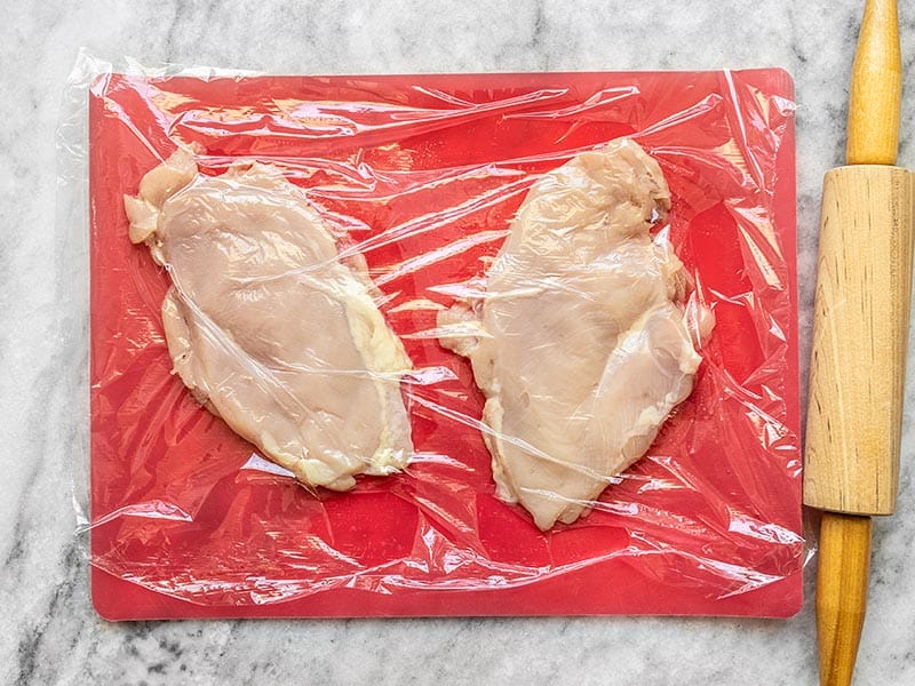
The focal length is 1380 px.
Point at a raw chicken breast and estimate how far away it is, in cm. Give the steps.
Position in the image: (577, 332)
Edge pixels: (542, 527), (614, 143)
Apparent span = √((614 − 542)² + (527 − 143)²) = 391 px
True span ≈ 20.0 cm
Depth = focal length × true span ÷ apparent span = 1380 × 20.0 ÷ 391 = 70.6 cm
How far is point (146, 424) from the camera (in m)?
0.726
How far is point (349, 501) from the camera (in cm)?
72.4
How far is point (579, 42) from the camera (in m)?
0.738
